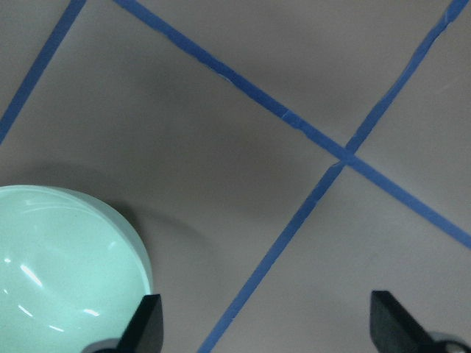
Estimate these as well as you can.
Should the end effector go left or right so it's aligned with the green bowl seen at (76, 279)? Easy: left.
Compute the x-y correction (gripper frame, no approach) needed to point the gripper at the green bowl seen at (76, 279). The gripper should go 14.4 cm to the left and 3.8 cm down.
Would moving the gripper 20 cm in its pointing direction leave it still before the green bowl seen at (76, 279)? nope
